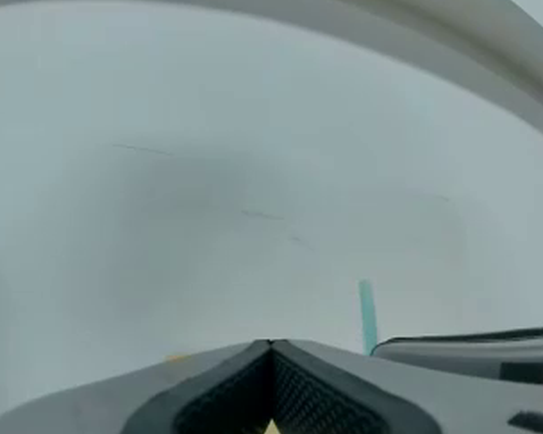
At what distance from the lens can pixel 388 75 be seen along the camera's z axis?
1.441 ft

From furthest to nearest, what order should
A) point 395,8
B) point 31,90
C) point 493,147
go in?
point 493,147 → point 395,8 → point 31,90

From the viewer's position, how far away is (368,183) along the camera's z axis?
17.63 inches

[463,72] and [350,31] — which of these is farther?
[463,72]

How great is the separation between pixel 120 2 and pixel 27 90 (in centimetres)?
21.7

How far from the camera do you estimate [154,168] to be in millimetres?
385

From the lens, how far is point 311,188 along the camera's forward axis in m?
0.430

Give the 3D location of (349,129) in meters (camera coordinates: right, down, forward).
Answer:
(0.131, -0.147, 0.433)

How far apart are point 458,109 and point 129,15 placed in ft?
2.116

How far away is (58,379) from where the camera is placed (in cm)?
36.4

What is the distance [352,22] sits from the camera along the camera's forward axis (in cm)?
41.9

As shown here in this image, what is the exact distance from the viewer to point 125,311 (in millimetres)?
385

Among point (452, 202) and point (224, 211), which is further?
point (452, 202)

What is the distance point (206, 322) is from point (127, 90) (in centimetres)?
39.0

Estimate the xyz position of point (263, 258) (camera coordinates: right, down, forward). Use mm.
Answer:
(-13, 66, 426)

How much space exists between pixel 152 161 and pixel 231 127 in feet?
0.431

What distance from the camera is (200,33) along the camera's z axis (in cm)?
37.6

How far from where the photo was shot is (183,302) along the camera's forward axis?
1.326 feet

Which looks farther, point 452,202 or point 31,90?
point 452,202

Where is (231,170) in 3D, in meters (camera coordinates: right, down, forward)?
(-0.061, -0.071, 0.406)

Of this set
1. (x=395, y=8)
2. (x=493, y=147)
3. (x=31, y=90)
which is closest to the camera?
(x=31, y=90)

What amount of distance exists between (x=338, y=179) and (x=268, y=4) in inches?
12.89

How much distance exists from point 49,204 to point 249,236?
331 millimetres
